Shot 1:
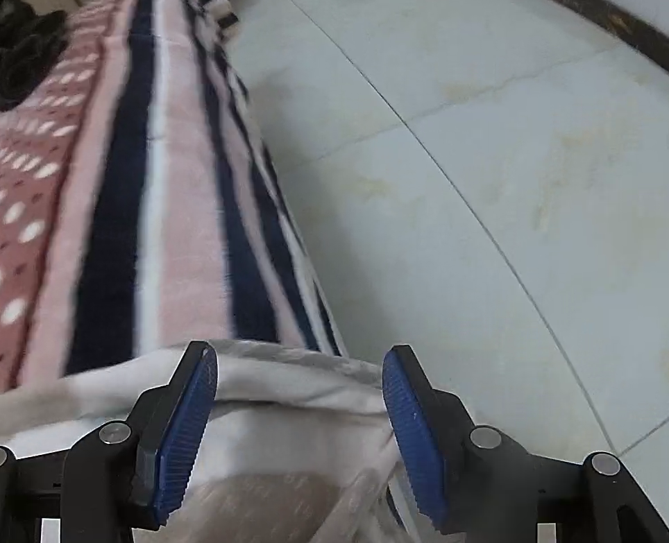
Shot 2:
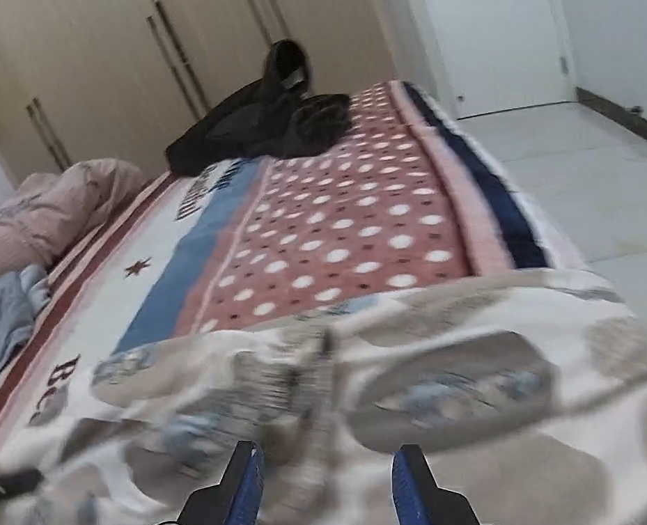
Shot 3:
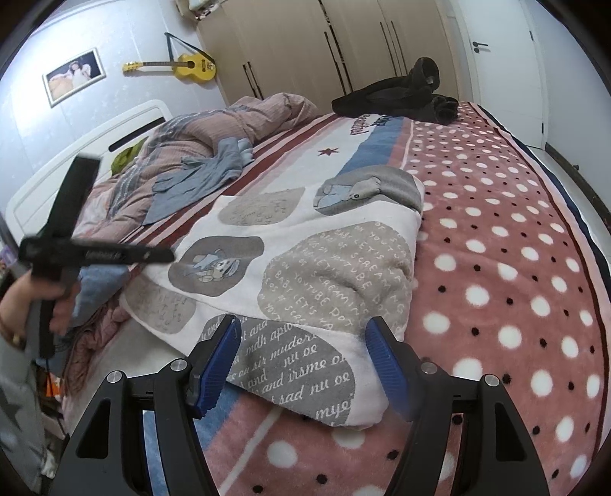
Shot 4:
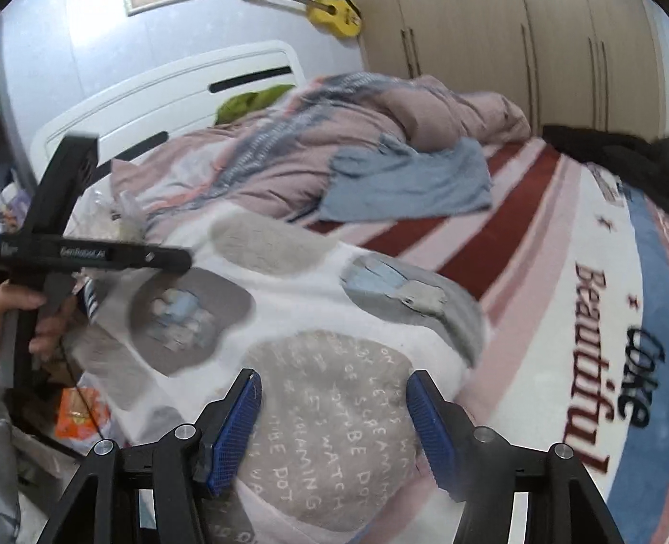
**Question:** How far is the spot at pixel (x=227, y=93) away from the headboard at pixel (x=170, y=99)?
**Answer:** Approximately 29.3 centimetres.

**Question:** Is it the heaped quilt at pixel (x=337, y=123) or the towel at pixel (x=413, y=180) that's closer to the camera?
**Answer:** The towel is nearer.

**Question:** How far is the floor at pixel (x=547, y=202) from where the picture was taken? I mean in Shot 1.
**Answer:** About 72.8 centimetres from the camera.

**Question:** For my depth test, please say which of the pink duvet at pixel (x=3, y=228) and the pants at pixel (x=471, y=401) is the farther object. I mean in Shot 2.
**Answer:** The pink duvet.

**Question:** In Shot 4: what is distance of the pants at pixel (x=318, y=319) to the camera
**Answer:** 15.8 centimetres or so.

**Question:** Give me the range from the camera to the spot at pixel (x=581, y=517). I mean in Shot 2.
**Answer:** Depth: 12.6 centimetres.

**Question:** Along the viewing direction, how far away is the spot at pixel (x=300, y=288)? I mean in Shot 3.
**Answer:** Roughly 14.3 centimetres.

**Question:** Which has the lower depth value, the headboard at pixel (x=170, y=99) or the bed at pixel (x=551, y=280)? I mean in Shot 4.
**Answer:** The nearer one is the bed.

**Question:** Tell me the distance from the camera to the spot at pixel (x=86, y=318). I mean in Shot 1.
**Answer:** Somewhere near 16.7 centimetres.

